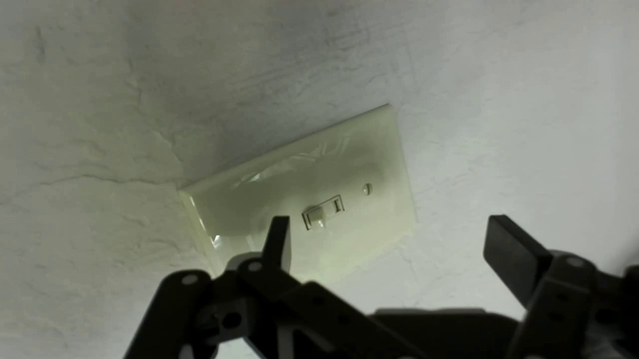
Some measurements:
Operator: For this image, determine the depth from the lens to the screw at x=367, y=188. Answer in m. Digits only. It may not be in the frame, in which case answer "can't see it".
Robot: 0.211
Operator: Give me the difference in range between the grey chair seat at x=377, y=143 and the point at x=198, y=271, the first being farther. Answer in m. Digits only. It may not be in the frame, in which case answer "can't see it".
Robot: can't see it
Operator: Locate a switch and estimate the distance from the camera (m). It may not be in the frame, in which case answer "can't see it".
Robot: x=299, y=191, 0.189m
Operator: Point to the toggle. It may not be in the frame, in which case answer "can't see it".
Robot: x=315, y=217
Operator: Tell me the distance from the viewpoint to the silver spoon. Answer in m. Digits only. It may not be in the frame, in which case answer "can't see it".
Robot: can't see it
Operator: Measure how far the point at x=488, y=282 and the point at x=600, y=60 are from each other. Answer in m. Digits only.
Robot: 0.217
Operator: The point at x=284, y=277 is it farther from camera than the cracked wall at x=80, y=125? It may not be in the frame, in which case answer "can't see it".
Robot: no
